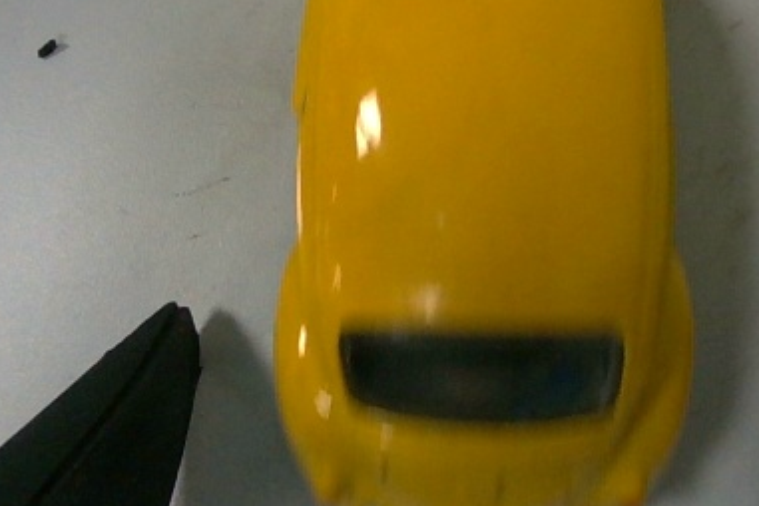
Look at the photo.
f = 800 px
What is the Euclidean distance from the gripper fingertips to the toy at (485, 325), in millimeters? approx 28 millimeters
